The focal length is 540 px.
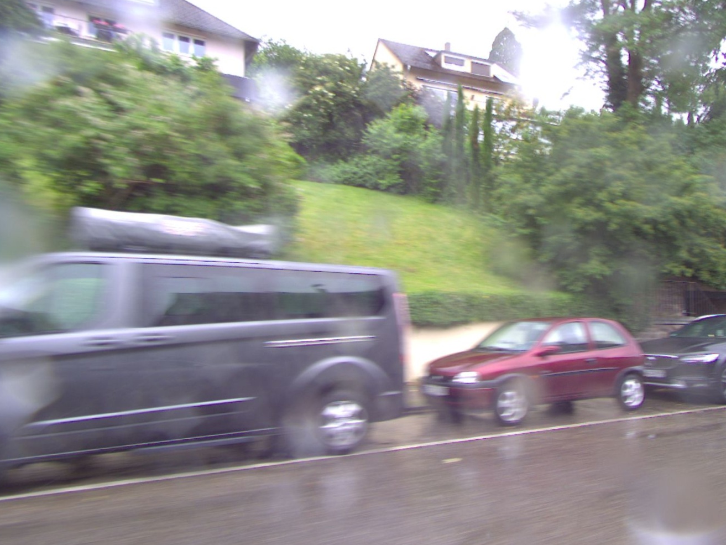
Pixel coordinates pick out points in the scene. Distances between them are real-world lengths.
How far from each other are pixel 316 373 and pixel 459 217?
13.9 m

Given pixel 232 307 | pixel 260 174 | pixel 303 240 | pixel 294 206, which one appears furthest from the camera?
pixel 303 240

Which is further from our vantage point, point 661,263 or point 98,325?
point 661,263

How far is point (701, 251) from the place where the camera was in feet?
38.6

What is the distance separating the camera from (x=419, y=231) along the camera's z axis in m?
16.2

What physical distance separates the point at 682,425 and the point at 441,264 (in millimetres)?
6623

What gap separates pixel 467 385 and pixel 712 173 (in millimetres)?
11508

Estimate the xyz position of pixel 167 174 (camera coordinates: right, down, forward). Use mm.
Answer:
(-3273, -1572, 9515)

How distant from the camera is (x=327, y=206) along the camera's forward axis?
17773mm

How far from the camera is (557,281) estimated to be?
13.1 meters

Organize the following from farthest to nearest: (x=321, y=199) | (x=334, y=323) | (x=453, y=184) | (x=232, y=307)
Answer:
1. (x=453, y=184)
2. (x=321, y=199)
3. (x=334, y=323)
4. (x=232, y=307)

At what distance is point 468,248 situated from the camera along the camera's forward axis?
1566 centimetres

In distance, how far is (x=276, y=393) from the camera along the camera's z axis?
532cm

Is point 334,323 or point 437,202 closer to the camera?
point 334,323

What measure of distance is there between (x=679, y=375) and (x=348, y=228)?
8986 mm

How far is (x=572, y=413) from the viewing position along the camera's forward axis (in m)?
8.06

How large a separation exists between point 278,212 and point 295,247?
6.31 ft

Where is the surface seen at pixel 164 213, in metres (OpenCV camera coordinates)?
(-3.46, -0.98, 9.83)

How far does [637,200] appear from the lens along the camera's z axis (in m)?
11.6

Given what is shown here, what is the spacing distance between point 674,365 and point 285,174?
8.64 meters

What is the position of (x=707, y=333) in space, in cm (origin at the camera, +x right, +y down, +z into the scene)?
(635, 108, 960)

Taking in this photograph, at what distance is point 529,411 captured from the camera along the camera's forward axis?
26.7ft

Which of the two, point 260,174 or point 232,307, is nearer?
point 232,307
